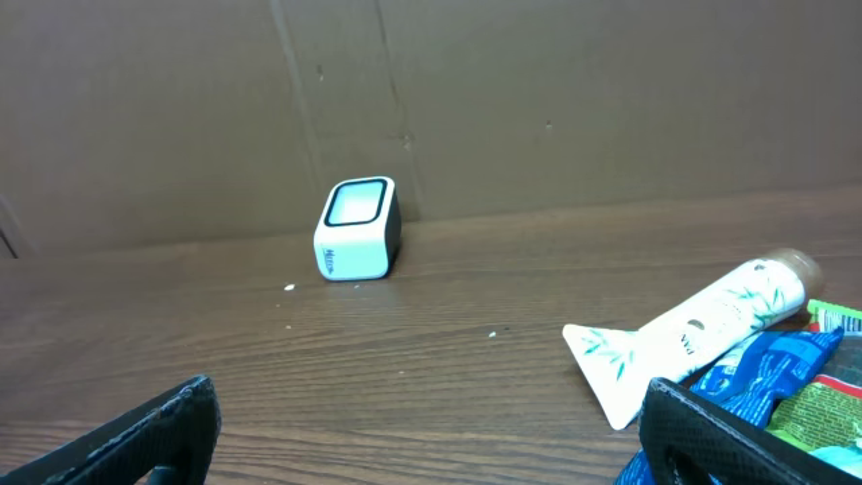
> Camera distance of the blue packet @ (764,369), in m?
0.259 m
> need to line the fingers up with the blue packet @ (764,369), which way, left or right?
right
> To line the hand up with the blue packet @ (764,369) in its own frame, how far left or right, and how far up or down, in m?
0.201 m right, 0.107 m down
